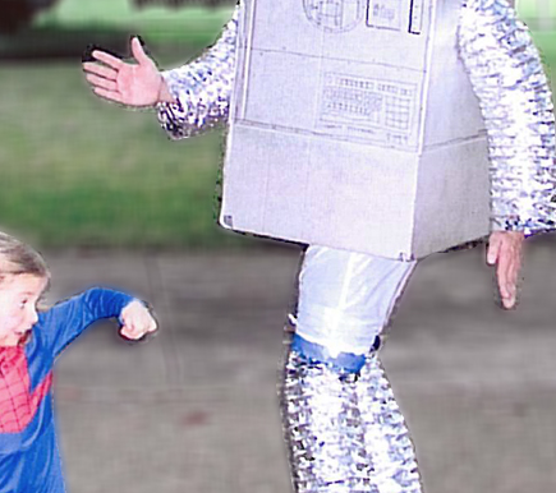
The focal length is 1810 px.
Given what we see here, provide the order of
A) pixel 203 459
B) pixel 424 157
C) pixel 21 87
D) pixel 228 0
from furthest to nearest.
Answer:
1. pixel 21 87
2. pixel 228 0
3. pixel 203 459
4. pixel 424 157

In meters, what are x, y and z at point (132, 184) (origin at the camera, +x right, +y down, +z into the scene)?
(-2.27, -0.97, 28.24)

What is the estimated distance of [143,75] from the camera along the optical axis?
2.65m

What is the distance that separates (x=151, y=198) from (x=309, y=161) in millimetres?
24980

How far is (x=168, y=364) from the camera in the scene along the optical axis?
20.1 meters

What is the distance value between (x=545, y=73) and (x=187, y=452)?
15.4 m

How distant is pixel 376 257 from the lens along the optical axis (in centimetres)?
255

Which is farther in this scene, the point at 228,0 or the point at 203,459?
the point at 228,0

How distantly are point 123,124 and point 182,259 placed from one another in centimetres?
1010

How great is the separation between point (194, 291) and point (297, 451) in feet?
65.6

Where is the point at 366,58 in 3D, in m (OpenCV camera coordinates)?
(0.12, -0.25, 2.44)

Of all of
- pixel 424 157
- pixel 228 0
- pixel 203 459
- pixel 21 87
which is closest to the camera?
pixel 424 157

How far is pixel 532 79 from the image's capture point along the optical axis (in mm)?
2529

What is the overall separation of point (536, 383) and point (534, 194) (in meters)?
17.1

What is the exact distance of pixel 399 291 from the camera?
2.73 metres

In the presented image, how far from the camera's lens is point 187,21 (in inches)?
1204

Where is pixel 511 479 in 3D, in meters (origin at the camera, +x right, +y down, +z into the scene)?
(2.23, 2.22, 17.17)

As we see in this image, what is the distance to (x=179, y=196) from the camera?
91.8ft

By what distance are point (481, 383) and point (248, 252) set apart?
6.66m

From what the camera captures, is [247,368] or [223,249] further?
[223,249]

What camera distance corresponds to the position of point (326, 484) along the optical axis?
108 inches

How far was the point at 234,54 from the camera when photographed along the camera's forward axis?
260 centimetres

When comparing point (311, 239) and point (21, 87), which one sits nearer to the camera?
point (311, 239)
